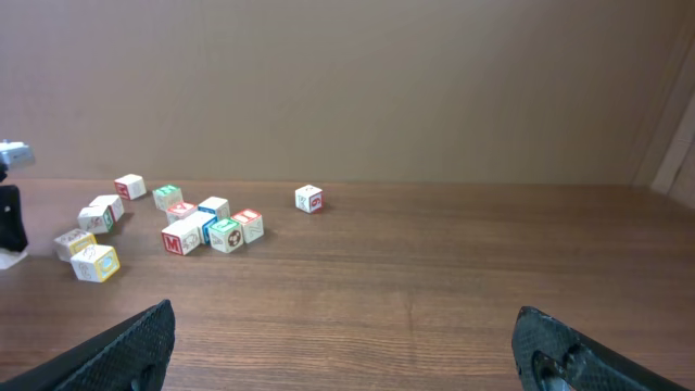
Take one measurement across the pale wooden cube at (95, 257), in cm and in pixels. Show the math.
Actual size ~ 4.1 cm
Edge pixels: (95, 244), (95, 281)
Size in the image = 281 - 244 = 37 px
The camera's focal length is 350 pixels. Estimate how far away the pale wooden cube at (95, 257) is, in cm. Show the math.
Distance = focal length * actual size / size in the image = 350 * 4.1 / 37 = 38.8 cm
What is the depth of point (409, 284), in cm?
38.6
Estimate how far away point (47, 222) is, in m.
0.499
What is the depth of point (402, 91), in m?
0.575
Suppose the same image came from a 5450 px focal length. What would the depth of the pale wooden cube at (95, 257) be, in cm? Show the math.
Distance = focal length * actual size / size in the image = 5450 * 4.1 / 37 = 603.9 cm
